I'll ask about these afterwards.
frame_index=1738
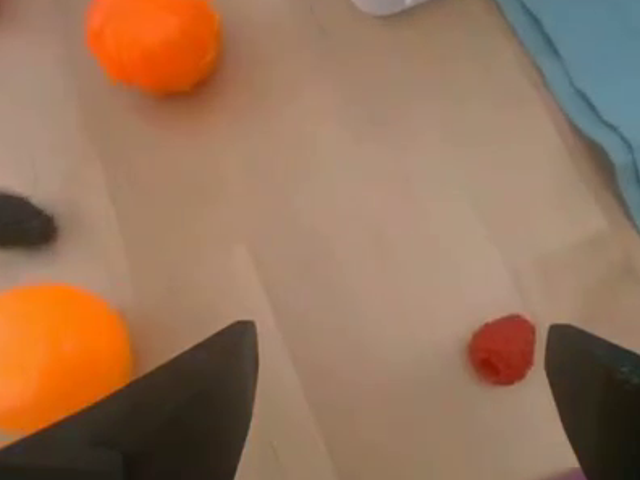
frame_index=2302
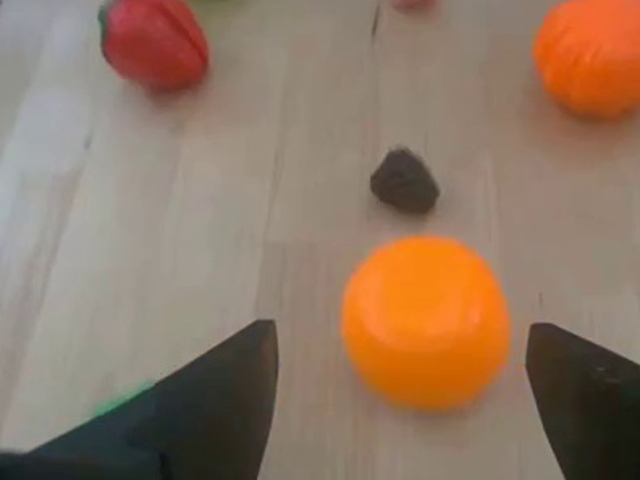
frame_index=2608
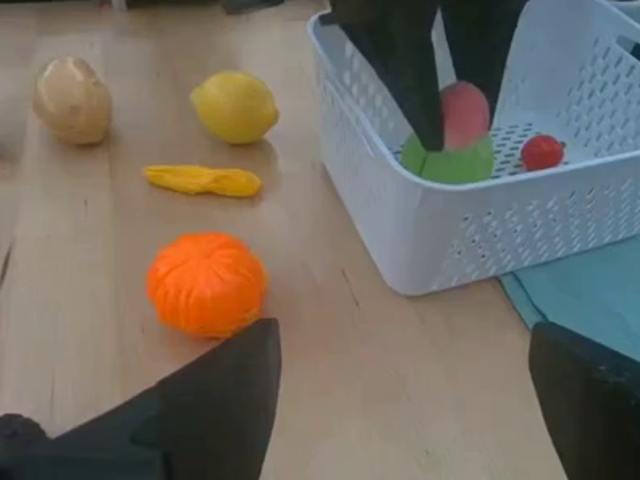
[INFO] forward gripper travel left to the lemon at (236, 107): 9 in
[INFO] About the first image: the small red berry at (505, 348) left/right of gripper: Right
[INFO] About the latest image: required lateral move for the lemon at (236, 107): Left
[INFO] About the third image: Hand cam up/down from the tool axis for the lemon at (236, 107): Up
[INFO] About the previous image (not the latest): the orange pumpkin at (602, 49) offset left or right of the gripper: 3 in to the right
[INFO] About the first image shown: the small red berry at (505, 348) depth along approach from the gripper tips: 3 in
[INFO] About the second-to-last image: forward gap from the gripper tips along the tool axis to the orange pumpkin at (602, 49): 5 in
